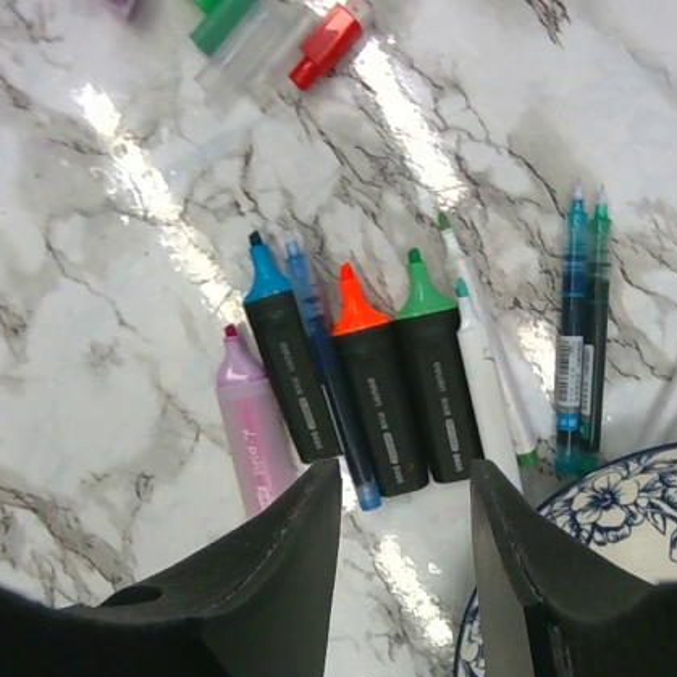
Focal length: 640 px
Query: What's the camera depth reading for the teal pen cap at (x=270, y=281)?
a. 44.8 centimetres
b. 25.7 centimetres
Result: b.
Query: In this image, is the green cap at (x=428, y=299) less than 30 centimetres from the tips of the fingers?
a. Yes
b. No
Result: a.
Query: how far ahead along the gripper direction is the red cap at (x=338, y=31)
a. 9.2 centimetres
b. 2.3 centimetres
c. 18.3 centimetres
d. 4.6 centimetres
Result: c.
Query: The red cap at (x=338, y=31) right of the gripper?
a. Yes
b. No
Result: b.
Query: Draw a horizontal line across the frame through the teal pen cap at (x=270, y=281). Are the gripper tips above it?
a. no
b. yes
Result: a.
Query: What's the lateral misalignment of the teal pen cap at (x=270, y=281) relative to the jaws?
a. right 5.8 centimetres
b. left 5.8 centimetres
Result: b.
